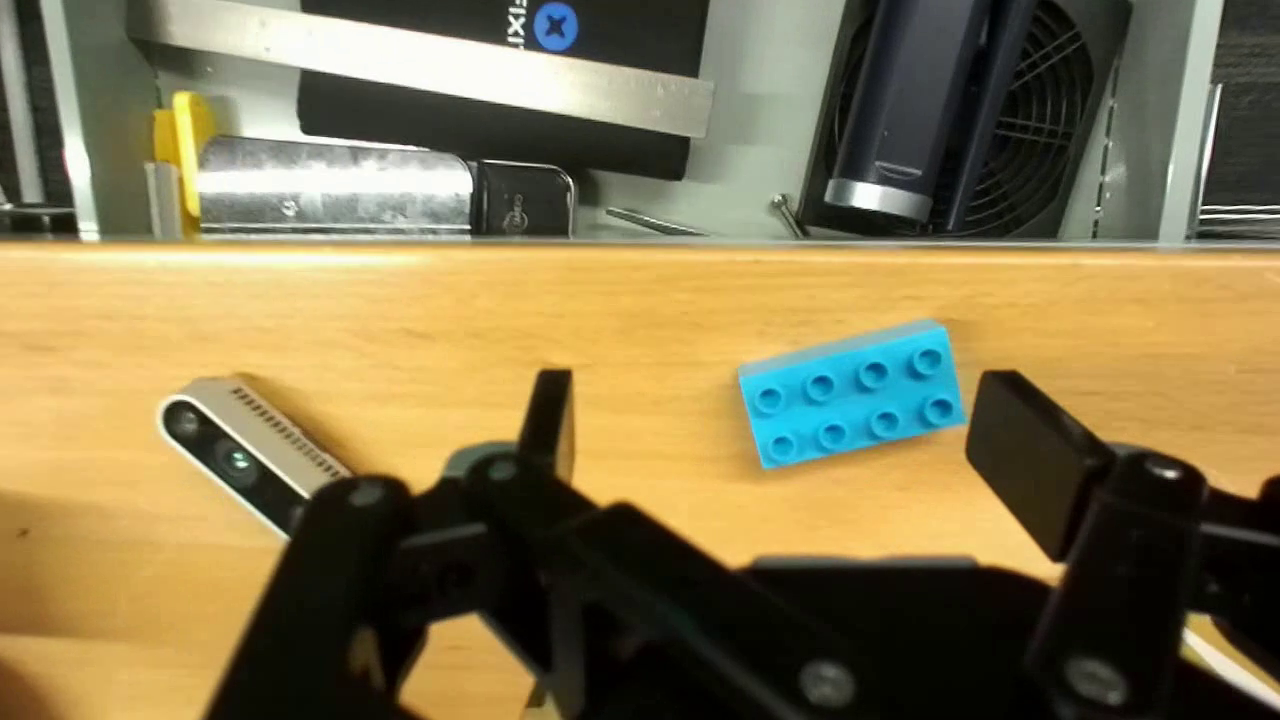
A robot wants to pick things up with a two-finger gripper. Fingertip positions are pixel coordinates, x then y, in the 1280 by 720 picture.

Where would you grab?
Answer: [[208, 489], [256, 330]]

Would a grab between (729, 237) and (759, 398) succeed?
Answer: No

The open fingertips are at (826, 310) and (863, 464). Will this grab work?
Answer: Yes

